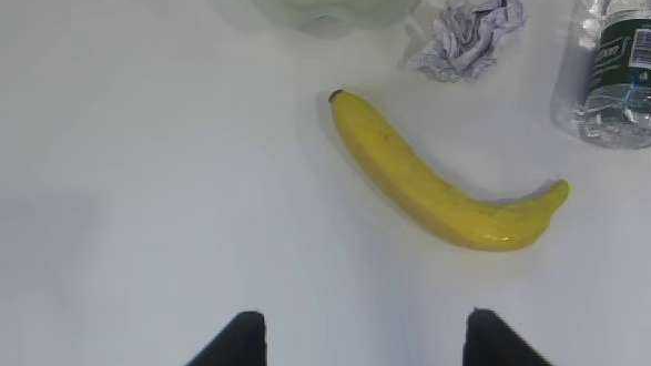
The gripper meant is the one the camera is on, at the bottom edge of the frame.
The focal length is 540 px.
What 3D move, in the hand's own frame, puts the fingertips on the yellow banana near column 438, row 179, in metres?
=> You'd move 0.056 m right, 0.050 m down and 0.274 m forward.
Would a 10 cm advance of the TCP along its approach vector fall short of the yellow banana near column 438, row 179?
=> yes
